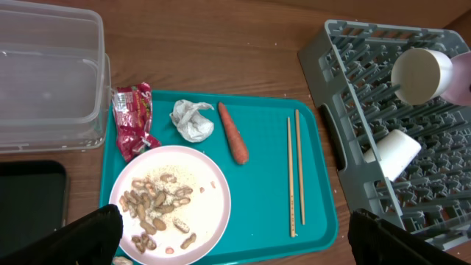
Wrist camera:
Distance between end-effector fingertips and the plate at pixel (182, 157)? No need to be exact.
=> ~33 cm
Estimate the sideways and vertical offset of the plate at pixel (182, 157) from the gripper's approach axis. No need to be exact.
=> left 9 cm, down 15 cm
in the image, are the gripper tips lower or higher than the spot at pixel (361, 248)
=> higher
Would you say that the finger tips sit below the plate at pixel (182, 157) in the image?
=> yes
